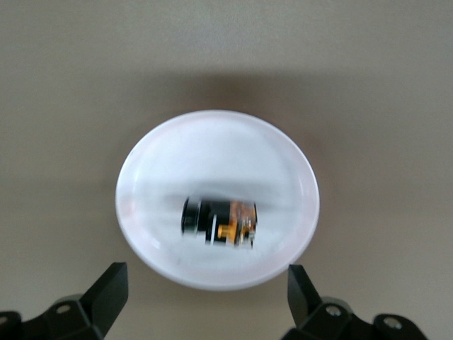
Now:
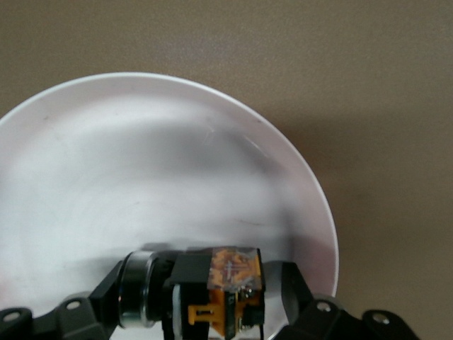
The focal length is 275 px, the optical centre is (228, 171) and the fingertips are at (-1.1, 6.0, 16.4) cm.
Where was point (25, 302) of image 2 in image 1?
[141, 214]
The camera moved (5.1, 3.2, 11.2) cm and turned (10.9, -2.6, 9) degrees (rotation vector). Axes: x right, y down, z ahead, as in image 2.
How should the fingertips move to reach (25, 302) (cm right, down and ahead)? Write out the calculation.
Match in image 1: (141, 214)
Lens distortion: small
With the camera's turn undone = (141, 214) rotated by (-10.9, 2.6, -9) degrees = (163, 282)
Disparity in x = 163 − 25 = 138 px
Pixels from centre = 163 − 228 = -65 px
Depth = (focal length × move right − pixels from centre × move ahead) ÷ disparity = (275 × 5.1 − (-65) × 11.2) ÷ 138 = (1402.5 − (-728)) ÷ 138 = 2130.5 ÷ 138 = 15.4 cm
Right of the camera = (x − centre x) × depth ÷ focal length = (25 − 228) × 15.4 ÷ 275 = -11.4 cm
Down from the camera = (y − centre y) × depth ÷ focal length = (302 − 171) × 15.4 ÷ 275 = 7.3 cm
From the fingertips = (right, down, depth) − fingertips = (-11.4, 7.3, 15.4) − (-1.1, 6.0, 16.4) = (-10.3, 1.3, -1.0) cm
Between the fingers? no
